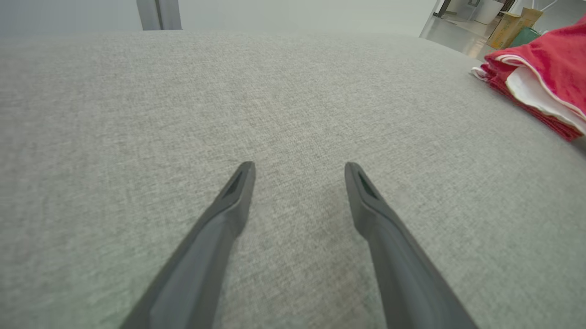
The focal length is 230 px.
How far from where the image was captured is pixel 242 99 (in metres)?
0.144

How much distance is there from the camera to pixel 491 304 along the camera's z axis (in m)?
0.083

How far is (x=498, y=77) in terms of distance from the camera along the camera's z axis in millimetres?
258

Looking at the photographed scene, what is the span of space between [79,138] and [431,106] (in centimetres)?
23.8

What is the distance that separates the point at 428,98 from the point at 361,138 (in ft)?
0.368

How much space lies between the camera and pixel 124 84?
0.132m

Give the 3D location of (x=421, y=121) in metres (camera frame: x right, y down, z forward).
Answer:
(0.097, -0.025, 0.168)

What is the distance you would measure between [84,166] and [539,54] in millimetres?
427

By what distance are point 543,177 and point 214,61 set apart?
10.61 inches

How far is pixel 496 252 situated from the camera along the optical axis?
0.100 m

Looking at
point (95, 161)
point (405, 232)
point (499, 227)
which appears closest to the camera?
point (405, 232)

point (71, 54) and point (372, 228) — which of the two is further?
point (71, 54)

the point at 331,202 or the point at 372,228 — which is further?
the point at 331,202

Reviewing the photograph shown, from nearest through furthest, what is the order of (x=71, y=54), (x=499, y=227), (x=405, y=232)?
(x=405, y=232), (x=499, y=227), (x=71, y=54)

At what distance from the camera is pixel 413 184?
11.8 cm

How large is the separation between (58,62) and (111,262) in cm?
15.3

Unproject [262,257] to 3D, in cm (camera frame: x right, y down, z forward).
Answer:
(-1.2, 3.8, 8.0)

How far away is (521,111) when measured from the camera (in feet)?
0.792

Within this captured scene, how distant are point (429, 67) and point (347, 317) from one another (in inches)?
11.69

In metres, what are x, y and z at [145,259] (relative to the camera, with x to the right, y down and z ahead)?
(-0.050, 0.035, 0.071)

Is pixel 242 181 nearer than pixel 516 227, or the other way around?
pixel 242 181

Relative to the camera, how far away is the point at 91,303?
60 millimetres

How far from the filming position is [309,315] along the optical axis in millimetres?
70
